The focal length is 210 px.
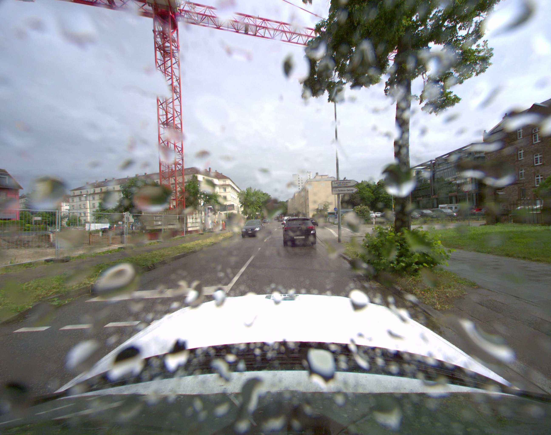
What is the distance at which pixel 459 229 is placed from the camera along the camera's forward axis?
12121mm

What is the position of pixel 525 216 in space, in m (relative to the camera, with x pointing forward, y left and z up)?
(13.17, -15.73, 0.00)

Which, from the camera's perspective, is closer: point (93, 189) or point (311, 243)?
point (311, 243)

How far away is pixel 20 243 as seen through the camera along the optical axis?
34.0m

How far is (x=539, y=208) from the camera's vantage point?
12251 mm

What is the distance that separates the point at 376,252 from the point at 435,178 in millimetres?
74699

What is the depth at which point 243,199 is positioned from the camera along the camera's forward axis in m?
59.8

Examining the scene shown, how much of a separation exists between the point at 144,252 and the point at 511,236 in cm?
1599

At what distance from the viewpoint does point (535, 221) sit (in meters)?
12.8

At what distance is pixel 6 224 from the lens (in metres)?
33.3

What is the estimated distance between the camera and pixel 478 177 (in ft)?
161

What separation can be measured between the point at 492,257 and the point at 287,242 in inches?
289

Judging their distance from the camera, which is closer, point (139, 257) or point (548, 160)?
point (139, 257)

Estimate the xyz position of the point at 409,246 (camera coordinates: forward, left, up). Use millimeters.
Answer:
(4923, -3120, -700)

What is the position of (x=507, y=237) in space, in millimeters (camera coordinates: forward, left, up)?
(8045, -8893, -835)

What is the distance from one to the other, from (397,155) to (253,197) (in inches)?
2223

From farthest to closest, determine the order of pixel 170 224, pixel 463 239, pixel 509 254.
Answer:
1. pixel 170 224
2. pixel 463 239
3. pixel 509 254

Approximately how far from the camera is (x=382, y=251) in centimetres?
506

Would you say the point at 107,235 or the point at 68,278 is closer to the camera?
the point at 68,278

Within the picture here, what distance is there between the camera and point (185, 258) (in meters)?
9.11

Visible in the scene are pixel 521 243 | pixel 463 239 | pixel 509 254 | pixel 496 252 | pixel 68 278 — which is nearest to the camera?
pixel 68 278

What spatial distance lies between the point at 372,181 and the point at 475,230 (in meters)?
6.28

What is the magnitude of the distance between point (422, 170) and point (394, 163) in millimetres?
84320
